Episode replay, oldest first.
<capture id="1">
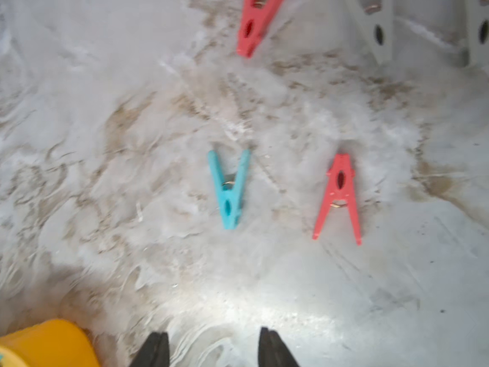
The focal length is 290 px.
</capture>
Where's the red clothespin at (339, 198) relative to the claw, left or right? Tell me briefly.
Right, judging by the image.
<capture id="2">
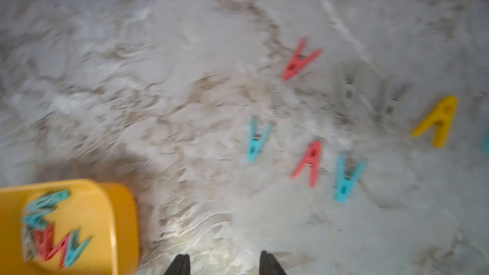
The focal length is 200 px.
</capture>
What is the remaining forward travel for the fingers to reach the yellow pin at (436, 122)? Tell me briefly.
16.4 centimeters ahead.
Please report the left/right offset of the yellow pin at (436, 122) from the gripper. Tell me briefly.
I'd say 25.2 centimeters right.
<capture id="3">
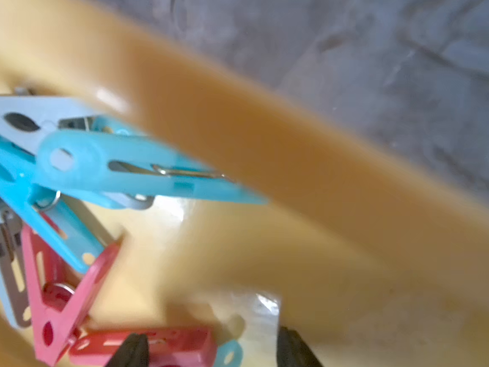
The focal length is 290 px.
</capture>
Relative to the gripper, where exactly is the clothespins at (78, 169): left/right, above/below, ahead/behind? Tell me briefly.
Shift 3.4 centimeters left, 6.0 centimeters up and 0.1 centimeters forward.
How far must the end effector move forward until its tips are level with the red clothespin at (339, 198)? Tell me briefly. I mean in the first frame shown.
9.5 centimeters in the pointing direction.
